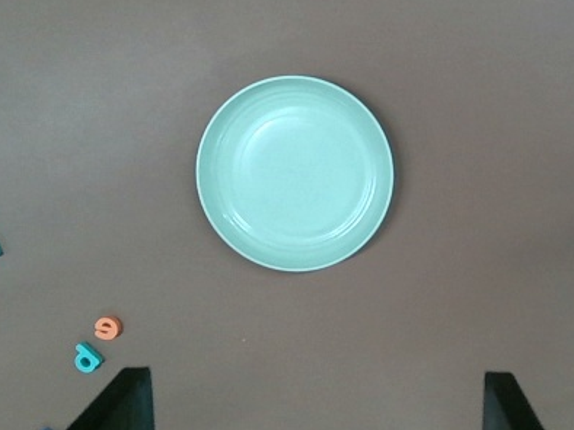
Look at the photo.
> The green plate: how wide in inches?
Around 7.9 in across.
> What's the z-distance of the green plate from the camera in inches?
Its depth is about 23.2 in.
